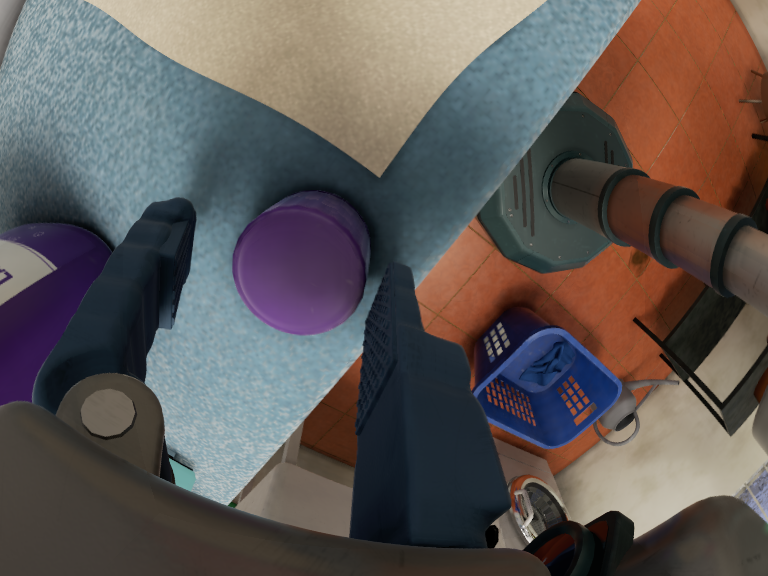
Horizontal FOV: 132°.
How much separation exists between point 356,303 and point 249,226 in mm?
53

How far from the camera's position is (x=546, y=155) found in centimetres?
71.7

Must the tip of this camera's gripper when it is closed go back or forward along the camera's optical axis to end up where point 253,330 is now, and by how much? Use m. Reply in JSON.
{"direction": "forward", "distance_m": 0.042}

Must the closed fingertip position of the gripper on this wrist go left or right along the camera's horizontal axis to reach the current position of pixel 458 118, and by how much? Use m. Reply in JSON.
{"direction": "right", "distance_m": 0.038}

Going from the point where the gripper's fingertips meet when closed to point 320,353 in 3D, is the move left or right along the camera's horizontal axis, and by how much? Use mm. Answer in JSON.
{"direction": "left", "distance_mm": 34}

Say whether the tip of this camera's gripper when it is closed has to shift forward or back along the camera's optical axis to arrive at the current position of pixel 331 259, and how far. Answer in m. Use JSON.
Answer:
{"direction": "back", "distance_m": 0.019}

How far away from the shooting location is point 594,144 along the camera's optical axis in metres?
0.696

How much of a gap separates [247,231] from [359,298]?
0.170 feet

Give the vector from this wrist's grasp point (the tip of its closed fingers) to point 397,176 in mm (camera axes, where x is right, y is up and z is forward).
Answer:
(10, 54, 6)

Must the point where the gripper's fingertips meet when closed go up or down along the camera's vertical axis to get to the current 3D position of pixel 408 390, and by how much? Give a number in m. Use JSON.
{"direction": "down", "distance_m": 0.019}

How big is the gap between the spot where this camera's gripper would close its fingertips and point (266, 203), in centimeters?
7.1

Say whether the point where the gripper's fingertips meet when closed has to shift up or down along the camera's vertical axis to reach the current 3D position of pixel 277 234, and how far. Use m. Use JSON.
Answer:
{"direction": "up", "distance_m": 0.022}

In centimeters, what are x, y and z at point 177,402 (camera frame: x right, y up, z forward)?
(-16.2, -9.0, 21.6)

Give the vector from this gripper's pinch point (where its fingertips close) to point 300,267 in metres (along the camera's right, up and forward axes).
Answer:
(-0.029, 0.010, -0.017)

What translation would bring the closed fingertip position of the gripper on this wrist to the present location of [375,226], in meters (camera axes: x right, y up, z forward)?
(-0.001, 0.032, 0.016)

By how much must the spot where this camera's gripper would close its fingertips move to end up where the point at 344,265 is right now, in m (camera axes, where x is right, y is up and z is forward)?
(-0.012, 0.010, -0.018)

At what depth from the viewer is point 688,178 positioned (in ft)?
2.914

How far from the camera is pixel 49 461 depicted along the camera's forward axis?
0.019 meters

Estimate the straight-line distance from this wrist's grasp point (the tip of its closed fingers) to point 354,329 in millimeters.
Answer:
48

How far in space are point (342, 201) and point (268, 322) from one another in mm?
64
